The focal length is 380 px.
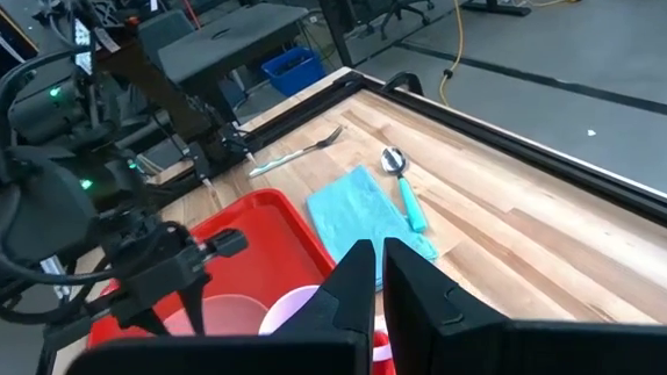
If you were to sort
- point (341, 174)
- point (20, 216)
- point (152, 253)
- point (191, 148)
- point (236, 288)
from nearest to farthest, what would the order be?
point (20, 216), point (152, 253), point (236, 288), point (341, 174), point (191, 148)

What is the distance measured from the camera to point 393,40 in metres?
3.353

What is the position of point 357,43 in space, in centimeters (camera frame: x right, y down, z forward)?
(22.8, -136.7, 357.7)

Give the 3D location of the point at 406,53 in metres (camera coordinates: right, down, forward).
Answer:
(0.592, -1.087, 3.059)

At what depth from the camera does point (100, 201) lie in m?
0.287

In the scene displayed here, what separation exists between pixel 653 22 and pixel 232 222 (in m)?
2.700

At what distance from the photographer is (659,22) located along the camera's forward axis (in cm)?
211.6

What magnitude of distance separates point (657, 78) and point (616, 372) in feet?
7.853

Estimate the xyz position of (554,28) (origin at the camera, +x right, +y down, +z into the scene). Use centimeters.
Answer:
(148.6, -106.9, 249.1)

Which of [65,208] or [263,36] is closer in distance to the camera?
[65,208]

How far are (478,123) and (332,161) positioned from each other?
10.21 inches

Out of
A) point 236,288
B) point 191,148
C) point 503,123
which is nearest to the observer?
point 236,288

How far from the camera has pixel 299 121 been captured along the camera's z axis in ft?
2.844

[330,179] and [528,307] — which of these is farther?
[330,179]

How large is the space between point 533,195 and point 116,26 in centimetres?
58.3

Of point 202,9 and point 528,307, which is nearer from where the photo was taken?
point 528,307

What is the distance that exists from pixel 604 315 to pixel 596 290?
0.026 metres

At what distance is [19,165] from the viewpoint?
0.836 ft

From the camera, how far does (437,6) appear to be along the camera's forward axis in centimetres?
343.4

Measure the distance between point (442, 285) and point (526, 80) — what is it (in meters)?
2.457

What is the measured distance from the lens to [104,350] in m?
0.035

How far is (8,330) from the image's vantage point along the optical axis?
212.0cm

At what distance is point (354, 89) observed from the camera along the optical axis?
0.887 metres
